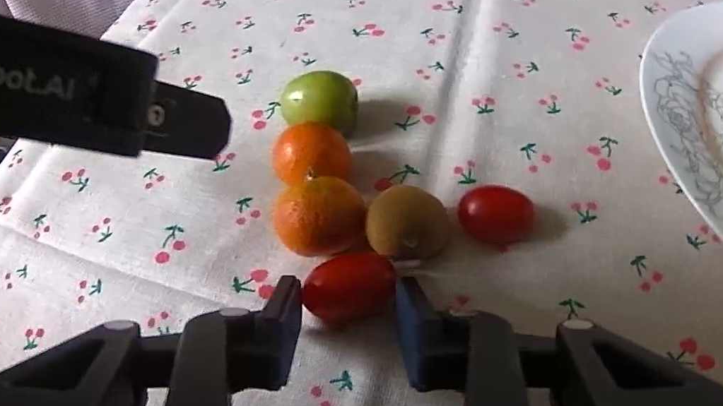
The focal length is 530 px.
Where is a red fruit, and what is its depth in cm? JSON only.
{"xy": [349, 286], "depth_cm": 14.4}
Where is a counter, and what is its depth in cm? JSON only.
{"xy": [423, 9], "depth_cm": 28.4}
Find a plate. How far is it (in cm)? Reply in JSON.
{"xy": [699, 143], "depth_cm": 17.6}
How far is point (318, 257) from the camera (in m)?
0.187
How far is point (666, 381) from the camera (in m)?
0.065
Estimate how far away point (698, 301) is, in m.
0.146
